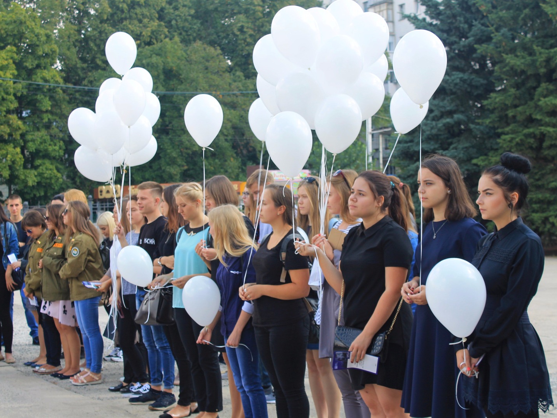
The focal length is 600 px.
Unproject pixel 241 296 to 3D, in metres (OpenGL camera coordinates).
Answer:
(-0.25, -0.59, -4.05)

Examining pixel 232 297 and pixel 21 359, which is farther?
pixel 21 359

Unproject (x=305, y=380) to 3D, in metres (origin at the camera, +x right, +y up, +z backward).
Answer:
(0.28, -1.78, -6.19)

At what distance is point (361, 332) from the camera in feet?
11.2

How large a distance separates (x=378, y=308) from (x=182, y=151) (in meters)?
33.9

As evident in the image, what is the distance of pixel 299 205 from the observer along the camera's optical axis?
462cm

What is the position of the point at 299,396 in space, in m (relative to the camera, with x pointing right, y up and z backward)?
(0.14, -1.24, -3.93)

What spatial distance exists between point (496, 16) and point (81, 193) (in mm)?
22926

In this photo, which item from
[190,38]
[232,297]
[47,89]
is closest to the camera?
[232,297]

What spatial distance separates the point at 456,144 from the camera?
2553cm

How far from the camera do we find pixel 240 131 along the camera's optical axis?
40431 mm

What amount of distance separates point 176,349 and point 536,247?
3.39 meters

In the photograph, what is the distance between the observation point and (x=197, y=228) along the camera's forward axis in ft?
16.3

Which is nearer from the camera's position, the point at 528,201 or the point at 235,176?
the point at 528,201

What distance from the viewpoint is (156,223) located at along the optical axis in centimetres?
582

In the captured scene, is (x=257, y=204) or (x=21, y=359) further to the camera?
(x=21, y=359)

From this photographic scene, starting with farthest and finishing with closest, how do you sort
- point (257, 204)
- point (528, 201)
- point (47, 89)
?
point (47, 89), point (528, 201), point (257, 204)

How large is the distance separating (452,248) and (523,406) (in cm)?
89

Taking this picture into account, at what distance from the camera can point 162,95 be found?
37.1m

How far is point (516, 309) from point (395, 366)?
0.88m

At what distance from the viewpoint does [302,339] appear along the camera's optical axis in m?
3.98

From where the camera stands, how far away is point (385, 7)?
1976 inches

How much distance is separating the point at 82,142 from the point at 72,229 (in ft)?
3.18
